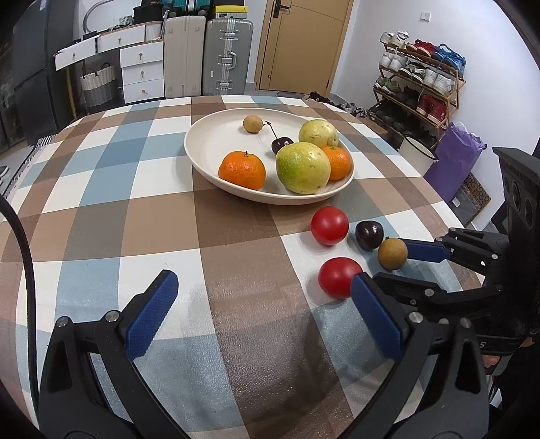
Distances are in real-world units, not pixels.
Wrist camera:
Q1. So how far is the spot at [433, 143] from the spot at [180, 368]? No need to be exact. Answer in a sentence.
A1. Going straight from the spot at [433, 143] to the spot at [180, 368] covers 1.9 metres.

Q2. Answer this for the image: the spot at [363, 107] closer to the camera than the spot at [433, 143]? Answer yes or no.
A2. No.

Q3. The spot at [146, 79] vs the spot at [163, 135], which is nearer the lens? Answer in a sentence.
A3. Of the spot at [146, 79] and the spot at [163, 135], nearest the camera position is the spot at [163, 135].

